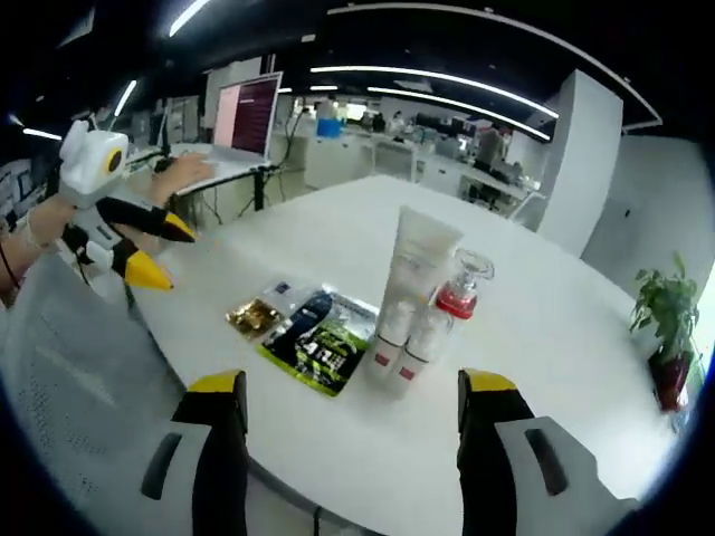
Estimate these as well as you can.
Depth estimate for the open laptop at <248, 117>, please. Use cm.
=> 50.6 centimetres
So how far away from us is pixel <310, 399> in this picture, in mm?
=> 228 millimetres
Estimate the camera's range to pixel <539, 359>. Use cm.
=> 29.5 centimetres
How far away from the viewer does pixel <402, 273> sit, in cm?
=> 21.6 centimetres
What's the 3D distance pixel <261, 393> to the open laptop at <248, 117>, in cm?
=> 65.0 centimetres
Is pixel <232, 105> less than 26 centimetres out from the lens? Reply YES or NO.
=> NO
